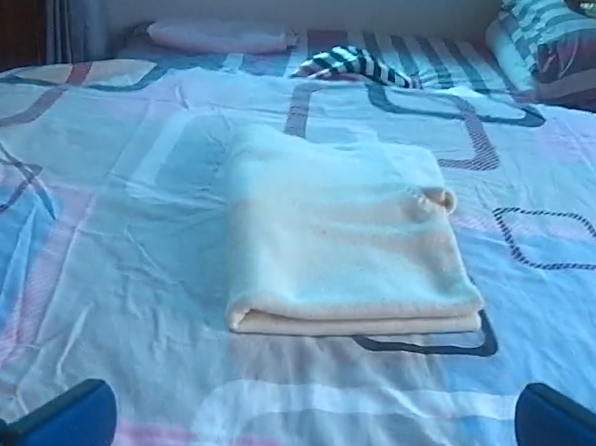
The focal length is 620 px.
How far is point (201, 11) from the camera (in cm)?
217.8
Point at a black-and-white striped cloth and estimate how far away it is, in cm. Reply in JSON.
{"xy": [359, 67], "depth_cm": 129.9}
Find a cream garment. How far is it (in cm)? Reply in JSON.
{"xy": [346, 234], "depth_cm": 47.5}
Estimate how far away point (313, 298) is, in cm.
41.6
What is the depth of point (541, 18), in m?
1.778
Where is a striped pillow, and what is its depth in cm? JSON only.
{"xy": [590, 49], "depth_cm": 160.3}
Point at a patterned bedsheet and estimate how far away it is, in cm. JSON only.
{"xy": [3, 276], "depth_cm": 43.2}
